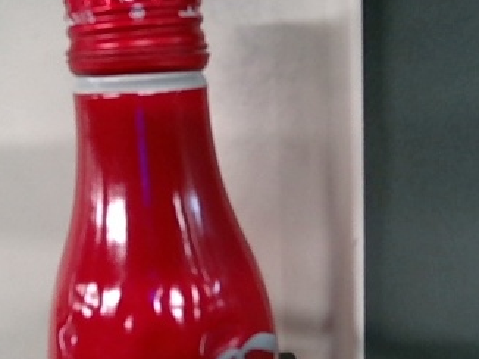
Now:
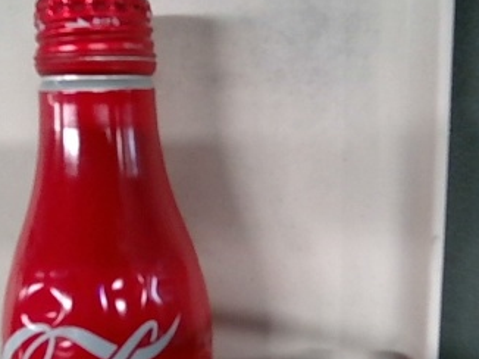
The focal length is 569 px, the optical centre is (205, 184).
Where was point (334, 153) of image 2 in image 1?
[266, 166]
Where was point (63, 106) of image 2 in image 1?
moved
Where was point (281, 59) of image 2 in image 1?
[216, 84]
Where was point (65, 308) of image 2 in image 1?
moved
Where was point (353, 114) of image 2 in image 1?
[281, 131]
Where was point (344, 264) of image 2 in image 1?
[280, 265]
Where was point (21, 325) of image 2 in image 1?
moved
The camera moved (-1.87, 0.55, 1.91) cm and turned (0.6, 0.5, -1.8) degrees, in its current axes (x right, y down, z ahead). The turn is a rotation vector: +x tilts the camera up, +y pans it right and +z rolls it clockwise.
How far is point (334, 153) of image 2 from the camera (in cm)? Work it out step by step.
Match in image 1: (266, 166)
Lens distortion: small
Corrected for the turn = (266, 166) rotated by (-0.6, -0.5, 1.8) degrees = (261, 174)
Disparity in x = 261 - 334 = -73 px
Pixels from centre = 261 - 205 = 56 px
Depth = (focal length * move right - pixels from centre * move ahead) / disparity = (569 * (-1.87) - 56 * 1.91) / (-73) = (-1064.03 - 106.96) / (-73) = -1170.99 / (-73) = 16.0 cm
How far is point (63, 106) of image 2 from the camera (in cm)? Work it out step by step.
Match in image 1: it moved, so can't triangulate
Estimated depth ~ 12.5 cm
